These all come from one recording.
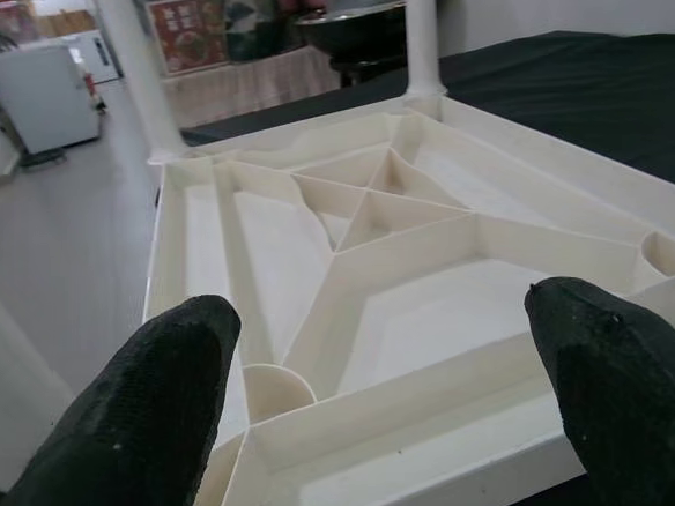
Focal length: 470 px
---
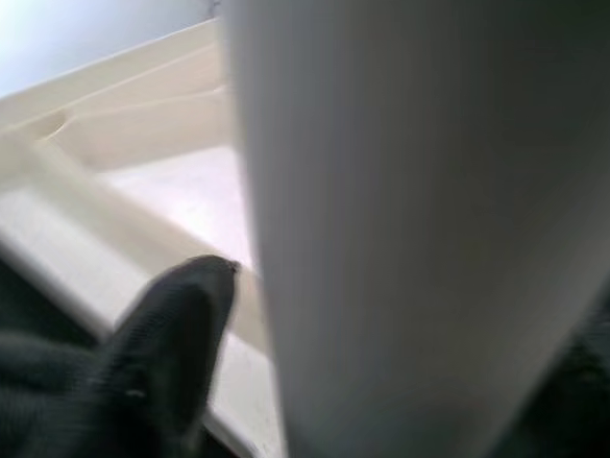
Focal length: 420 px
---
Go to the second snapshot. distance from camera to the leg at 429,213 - 5.2 cm
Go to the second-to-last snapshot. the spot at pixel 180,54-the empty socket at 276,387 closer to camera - The empty socket at 276,387
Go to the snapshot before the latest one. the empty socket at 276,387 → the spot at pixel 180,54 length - 111.9 cm
